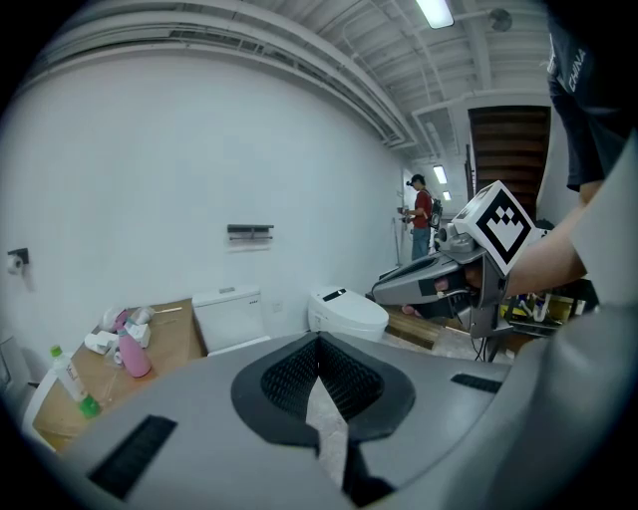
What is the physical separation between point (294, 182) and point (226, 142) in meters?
0.592

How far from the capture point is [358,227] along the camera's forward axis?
1784 millimetres

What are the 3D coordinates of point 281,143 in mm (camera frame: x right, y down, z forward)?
(-300, -907, 1036)

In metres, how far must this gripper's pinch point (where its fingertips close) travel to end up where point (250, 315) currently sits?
0.837

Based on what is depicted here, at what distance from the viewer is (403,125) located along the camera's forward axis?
5.049ft

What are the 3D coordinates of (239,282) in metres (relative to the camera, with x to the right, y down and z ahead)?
(-0.551, 0.187, 0.972)

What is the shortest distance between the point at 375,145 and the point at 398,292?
260.2cm

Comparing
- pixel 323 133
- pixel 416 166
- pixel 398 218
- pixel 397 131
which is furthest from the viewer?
pixel 416 166

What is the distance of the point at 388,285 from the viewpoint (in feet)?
0.516

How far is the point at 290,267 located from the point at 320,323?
1.693 feet

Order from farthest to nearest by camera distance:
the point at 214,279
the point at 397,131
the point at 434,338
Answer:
the point at 397,131
the point at 434,338
the point at 214,279

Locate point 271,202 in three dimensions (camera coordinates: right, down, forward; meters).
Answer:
(-0.352, -0.398, 1.065)

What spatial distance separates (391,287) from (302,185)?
1.261 metres

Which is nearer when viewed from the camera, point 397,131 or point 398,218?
point 397,131

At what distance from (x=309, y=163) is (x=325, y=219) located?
0.540 m

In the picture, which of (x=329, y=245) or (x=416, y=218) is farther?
(x=416, y=218)

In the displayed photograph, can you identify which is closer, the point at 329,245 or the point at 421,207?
the point at 329,245

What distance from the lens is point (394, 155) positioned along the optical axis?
2376 millimetres

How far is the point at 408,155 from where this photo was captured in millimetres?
2665

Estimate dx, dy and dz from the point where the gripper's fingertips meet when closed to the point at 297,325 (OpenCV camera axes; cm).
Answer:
(-20.8, 60.6, 123.2)

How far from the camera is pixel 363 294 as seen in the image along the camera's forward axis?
2.022 metres

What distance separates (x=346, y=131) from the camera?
1.502 metres

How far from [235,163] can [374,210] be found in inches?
69.47

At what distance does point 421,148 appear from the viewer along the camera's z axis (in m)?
2.251

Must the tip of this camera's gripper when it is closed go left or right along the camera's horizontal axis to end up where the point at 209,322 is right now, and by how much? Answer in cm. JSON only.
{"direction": "left", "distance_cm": 57.3}

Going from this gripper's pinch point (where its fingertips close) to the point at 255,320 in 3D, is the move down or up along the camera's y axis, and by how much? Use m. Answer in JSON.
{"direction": "down", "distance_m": 0.328}

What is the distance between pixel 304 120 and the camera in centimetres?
112.9
